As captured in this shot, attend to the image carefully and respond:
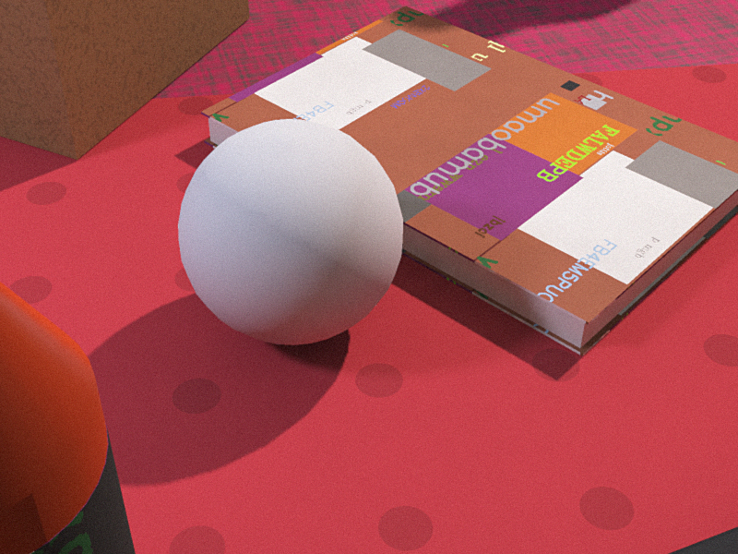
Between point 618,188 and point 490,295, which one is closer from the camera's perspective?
point 490,295

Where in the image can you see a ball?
[291,232]

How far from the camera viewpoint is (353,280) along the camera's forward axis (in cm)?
30.4

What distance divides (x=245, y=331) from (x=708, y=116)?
225mm

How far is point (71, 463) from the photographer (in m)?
0.185

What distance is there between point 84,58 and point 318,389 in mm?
162

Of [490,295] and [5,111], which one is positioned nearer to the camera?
[490,295]

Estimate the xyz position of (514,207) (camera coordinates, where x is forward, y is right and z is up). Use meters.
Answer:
(0.370, 0.049, 0.023)

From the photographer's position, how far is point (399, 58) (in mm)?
446

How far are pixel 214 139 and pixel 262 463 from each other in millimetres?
160

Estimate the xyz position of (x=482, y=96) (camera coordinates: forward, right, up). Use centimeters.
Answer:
(42.4, 4.4, 7.0)

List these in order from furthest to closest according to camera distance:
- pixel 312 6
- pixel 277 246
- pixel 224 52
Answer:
pixel 312 6 → pixel 224 52 → pixel 277 246

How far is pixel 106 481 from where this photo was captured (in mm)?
201

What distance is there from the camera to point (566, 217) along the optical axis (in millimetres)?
365

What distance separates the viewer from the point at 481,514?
0.290 metres

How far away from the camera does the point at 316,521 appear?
288 mm

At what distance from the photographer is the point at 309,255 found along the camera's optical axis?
296 millimetres

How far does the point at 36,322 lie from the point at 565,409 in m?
0.176
